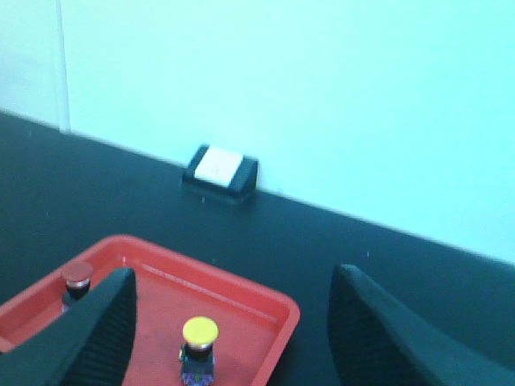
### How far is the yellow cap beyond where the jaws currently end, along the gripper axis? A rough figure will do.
about 0.29 meters

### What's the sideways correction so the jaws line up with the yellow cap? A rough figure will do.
left by 0.03 meters

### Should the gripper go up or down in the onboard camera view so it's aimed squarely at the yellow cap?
down

